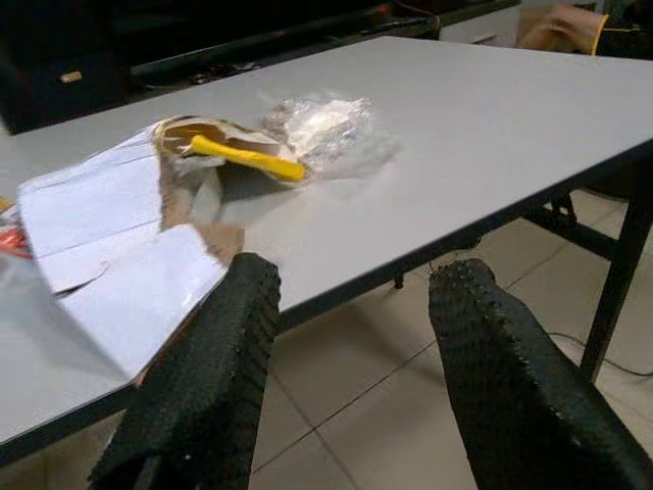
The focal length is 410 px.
distance camera to the carton at pixel <113, 246> - 268 mm
depth of pixel <40, 336> - 258 mm
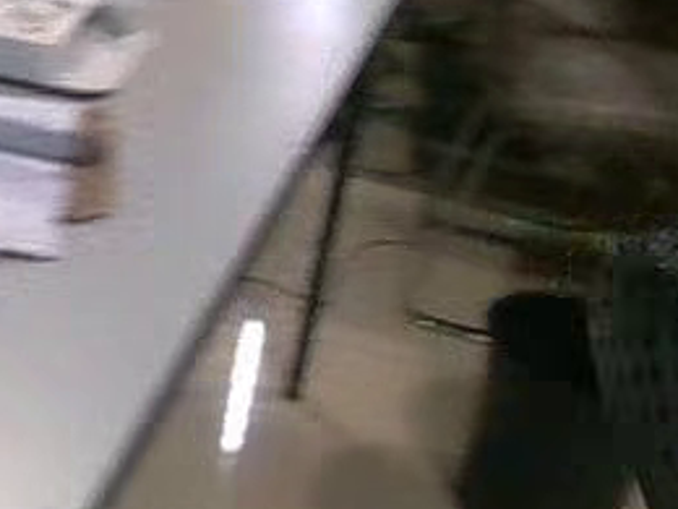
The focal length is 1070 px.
distance camera to pixel <126, 150> - 454 mm
depth of pixel <653, 413> - 93 mm
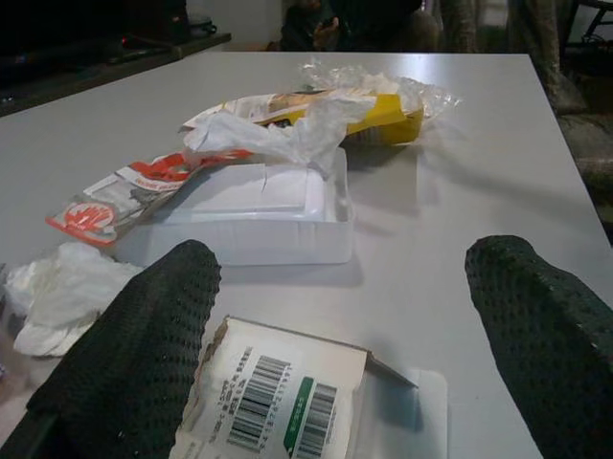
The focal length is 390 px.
distance camera to the flat white barcode-labelled packet at pixel <288, 405> - 130 mm
depth of the white foam tray at pixel <254, 216> - 220 mm
